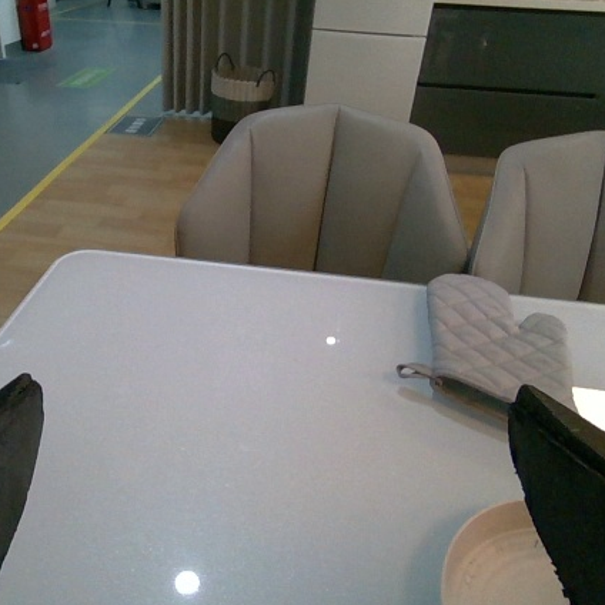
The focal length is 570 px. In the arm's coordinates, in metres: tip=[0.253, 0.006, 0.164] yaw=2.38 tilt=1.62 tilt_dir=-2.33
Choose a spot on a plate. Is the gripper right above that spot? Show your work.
Plate: at (498, 570)
Spot straight below the gripper: below the picture
Error right in the picture ≈ 0.212 m
Error up in the picture ≈ 0.198 m
Picture right, in the arm's axes = (cos(yaw), sin(yaw)) = (cos(2.38), sin(2.38)) = (-0.724, 0.690)
Picture up, in the arm's axes = (-sin(yaw), cos(yaw)) = (-0.690, -0.724)
Move = error right × picture right + error up × picture up = 0.212 × (-0.724, 0.690) + 0.198 × (-0.690, -0.724) = (-0.290, 0.003) m
Goal = tip + move = (0.253, 0.006) + (-0.290, 0.003) = (-0.037, 0.009) m
Distance to move = √((-0.290)² + 0.003²) = 0.290 m
Lined up (within 0.02 m)? 0.290 ≥ 0.02, so no
